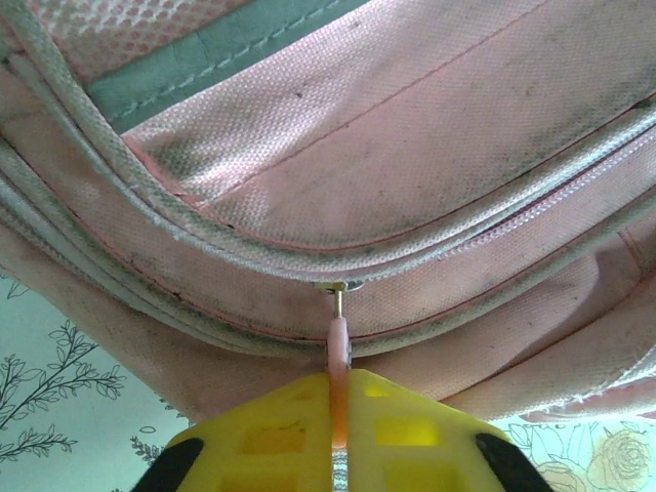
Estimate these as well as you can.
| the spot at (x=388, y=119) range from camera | 10.2 cm. |
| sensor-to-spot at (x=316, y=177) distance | 10.2 cm. |
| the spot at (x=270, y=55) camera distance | 9.0 cm. |
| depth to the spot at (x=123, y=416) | 14.1 cm. |
